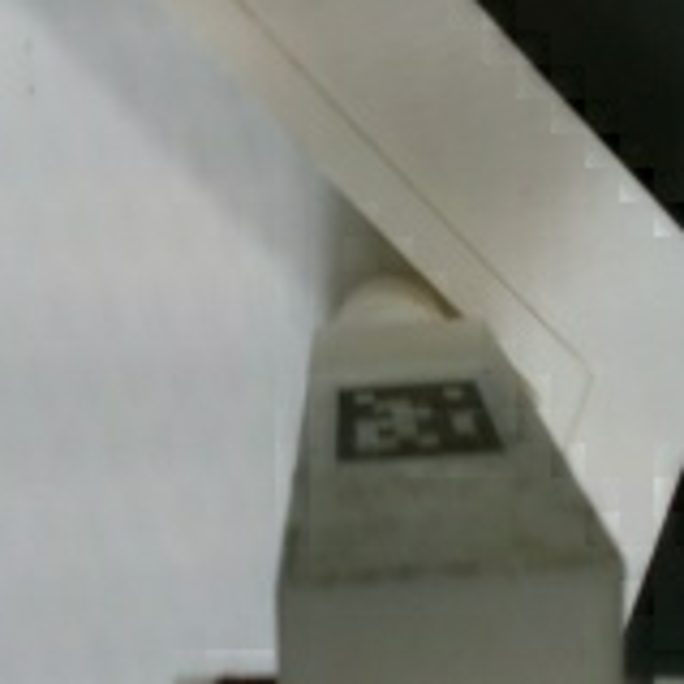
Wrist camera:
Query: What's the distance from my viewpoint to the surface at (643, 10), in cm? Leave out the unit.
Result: 14.2
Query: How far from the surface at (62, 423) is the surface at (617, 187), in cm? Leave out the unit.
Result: 11.5
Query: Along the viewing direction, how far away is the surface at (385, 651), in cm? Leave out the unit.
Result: 6.0
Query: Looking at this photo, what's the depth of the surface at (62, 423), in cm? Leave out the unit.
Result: 14.9
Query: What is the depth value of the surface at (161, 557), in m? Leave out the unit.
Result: 0.152
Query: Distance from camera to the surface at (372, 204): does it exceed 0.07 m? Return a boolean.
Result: True
